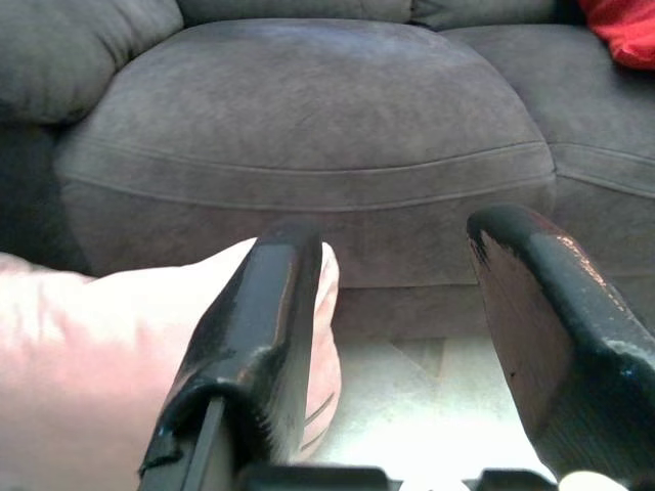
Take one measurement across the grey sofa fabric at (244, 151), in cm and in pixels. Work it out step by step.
Physical size ≈ 48.8 cm
Opposite edges: (59, 149), (550, 156)
Size in pixels = √((550 - 59)² + (156 - 149)²) = 491 px
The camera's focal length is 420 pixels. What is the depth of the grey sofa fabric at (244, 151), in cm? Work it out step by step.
Depth = focal length · physical size / size in pixels = 420 · 48.8 / 491 = 41.7 cm
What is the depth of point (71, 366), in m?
0.347
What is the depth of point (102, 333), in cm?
35.5
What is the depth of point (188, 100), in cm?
40.9
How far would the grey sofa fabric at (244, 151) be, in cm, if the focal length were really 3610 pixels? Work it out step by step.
Depth = focal length · physical size / size in pixels = 3610 · 48.8 / 491 = 358.8 cm
